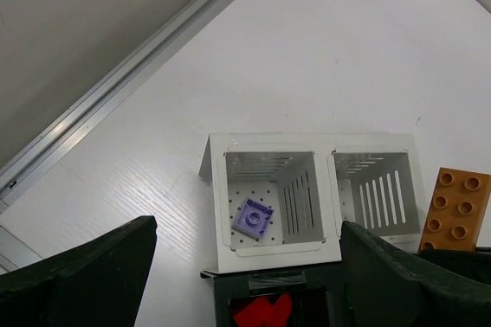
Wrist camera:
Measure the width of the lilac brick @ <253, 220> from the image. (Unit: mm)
32 millimetres
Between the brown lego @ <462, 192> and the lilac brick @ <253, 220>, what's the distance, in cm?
19.7 centimetres
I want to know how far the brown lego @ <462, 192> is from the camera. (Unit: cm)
22.2 centimetres
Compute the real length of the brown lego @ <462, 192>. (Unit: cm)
5.3 centimetres
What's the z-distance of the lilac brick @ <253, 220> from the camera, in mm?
356 millimetres
